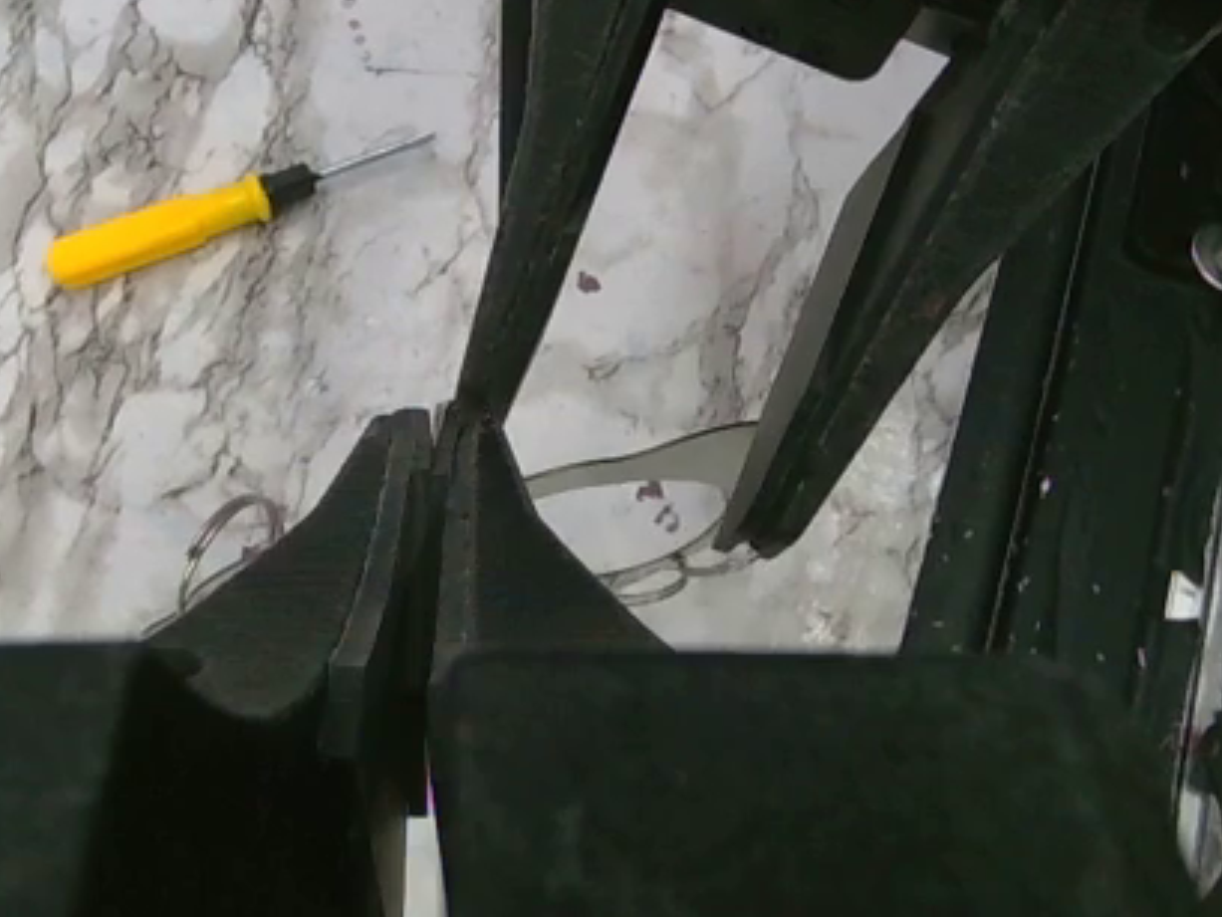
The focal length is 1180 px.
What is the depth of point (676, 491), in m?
0.401
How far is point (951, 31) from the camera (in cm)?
16.5
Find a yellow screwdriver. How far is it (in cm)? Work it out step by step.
Pixel: (162, 231)
Edges: (49, 270), (433, 136)
Size in pixels = √((433 - 49)² + (270 - 136)²) = 407 px
Real size ≈ 14.7 cm
Depth = focal length × real size / size in pixels = 1180 × 14.7 / 407 = 42.6 cm
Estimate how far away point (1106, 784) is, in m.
0.031
